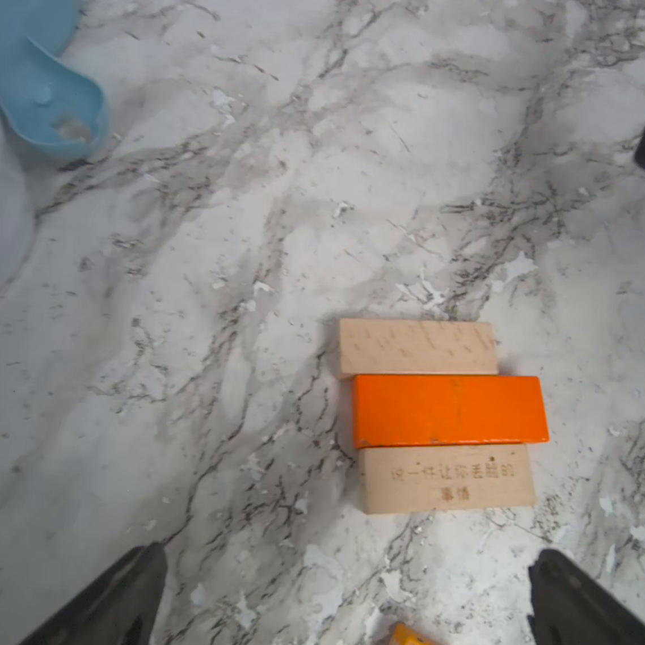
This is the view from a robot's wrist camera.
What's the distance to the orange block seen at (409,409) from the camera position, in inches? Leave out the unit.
6.7
